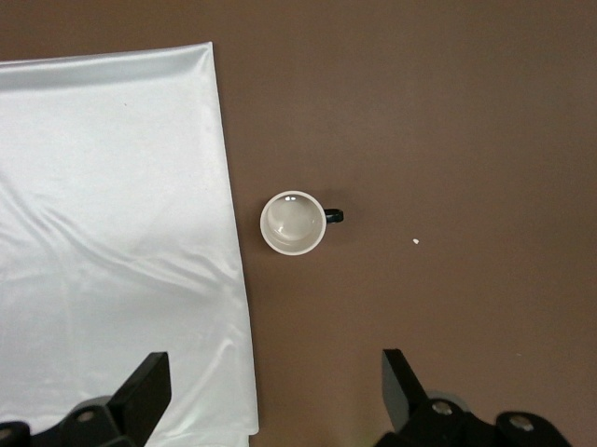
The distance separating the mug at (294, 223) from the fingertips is 447 millimetres.
